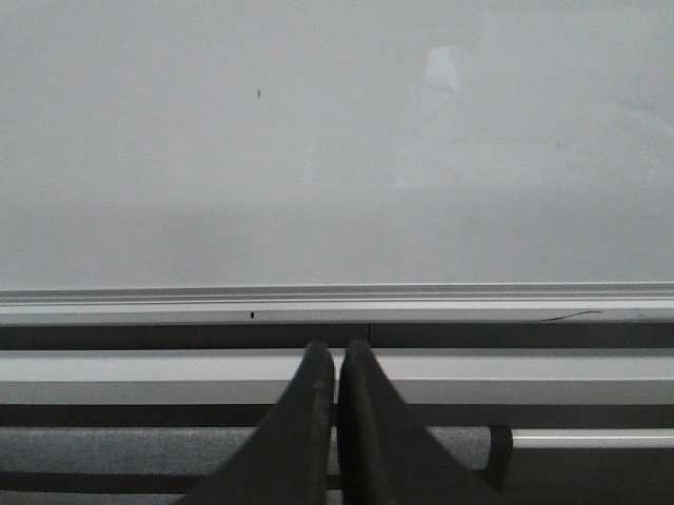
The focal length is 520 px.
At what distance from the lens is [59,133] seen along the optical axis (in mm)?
263

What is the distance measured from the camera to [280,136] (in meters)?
0.265

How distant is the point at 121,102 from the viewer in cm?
25.6

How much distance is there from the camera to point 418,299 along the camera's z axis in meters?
0.280

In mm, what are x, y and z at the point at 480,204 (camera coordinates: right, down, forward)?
(77, -14, 280)

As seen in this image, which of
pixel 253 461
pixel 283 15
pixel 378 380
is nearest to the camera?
pixel 253 461

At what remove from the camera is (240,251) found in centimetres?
29.8

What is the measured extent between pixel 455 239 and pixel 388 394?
0.690 ft

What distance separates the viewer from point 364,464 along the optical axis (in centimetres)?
7.0

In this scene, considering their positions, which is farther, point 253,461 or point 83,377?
point 83,377

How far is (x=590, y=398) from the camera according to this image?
0.294m

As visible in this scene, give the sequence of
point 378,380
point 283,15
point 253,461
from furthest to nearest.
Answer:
1. point 283,15
2. point 378,380
3. point 253,461

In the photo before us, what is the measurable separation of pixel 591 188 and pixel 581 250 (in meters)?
0.037

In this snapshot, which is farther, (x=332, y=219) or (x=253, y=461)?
(x=332, y=219)

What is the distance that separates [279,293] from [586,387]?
0.176 meters

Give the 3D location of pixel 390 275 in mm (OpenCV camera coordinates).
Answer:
(31, 26, 305)

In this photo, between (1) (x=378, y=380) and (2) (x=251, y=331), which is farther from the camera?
(2) (x=251, y=331)

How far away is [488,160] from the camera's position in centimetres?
26.9

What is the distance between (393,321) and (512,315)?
2.38 inches

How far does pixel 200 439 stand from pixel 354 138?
20.5 cm

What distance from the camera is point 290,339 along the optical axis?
0.290 m

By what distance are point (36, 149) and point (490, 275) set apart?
25.4 cm

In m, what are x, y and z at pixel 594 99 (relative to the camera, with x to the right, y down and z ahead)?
(0.123, -0.064, 0.252)
